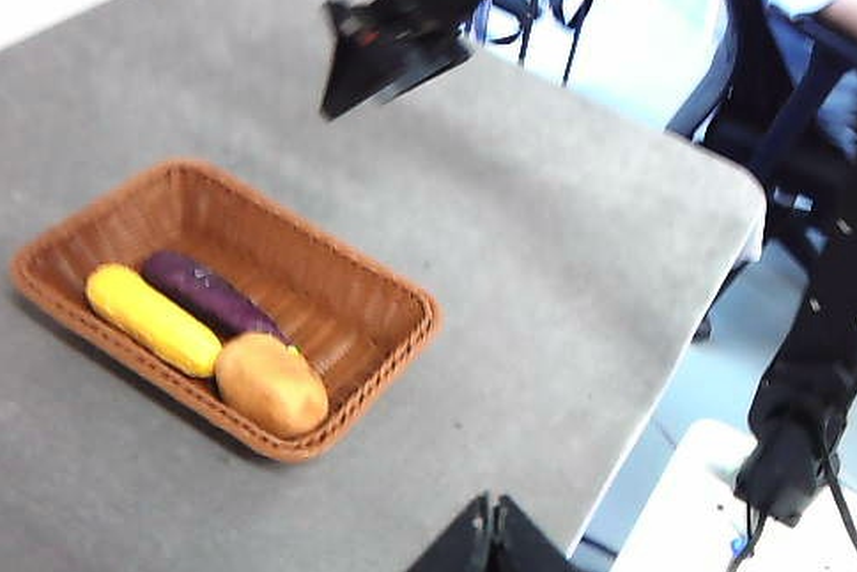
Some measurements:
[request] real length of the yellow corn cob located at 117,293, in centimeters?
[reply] 11.1 centimeters
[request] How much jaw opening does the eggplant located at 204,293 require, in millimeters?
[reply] 38 millimeters
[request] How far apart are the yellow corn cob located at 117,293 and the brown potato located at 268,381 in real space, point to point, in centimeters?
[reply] 12.9 centimeters
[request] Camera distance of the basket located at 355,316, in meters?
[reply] 0.685 meters
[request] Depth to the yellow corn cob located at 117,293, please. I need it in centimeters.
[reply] 58.6 centimeters
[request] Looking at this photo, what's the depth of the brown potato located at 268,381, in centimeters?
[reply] 57.7 centimeters
